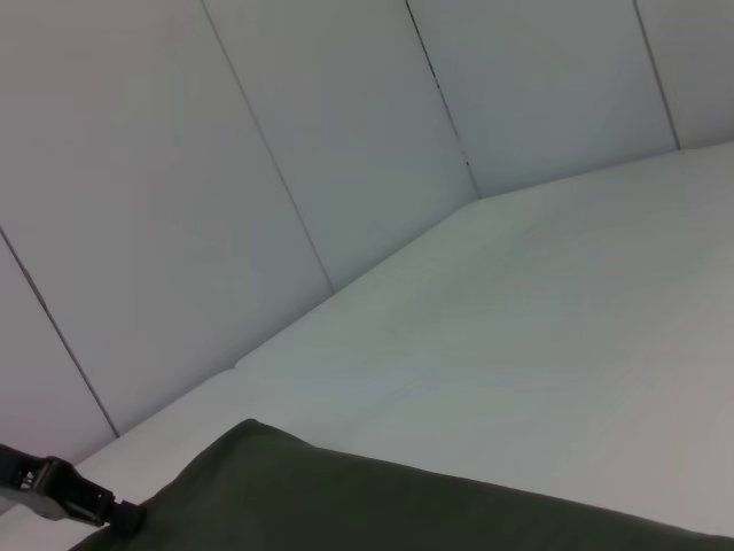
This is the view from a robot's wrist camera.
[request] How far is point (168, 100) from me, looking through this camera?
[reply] It's about 93.5 centimeters away.
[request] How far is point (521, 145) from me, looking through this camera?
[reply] It's about 118.2 centimeters away.
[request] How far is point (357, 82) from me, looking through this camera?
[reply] It's about 114.5 centimeters away.
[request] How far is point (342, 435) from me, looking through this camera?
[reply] It's about 59.0 centimeters away.
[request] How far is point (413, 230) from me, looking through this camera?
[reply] It's about 121.3 centimeters away.
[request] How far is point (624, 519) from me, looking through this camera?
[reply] It's about 34.8 centimeters away.
